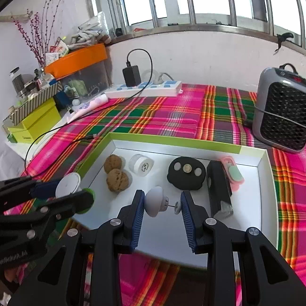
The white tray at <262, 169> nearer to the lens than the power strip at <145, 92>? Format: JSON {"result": true}
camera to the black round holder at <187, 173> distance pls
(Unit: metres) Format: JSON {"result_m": 0.167}
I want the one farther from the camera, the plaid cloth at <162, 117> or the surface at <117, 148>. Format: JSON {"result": "plaid cloth at <162, 117>"}
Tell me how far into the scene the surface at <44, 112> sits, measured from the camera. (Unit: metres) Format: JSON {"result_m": 0.372}
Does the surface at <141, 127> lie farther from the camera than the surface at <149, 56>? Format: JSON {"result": false}
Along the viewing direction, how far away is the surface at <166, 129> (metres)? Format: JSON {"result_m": 0.265}
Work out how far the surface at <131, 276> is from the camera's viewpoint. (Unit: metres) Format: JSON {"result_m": 0.107}
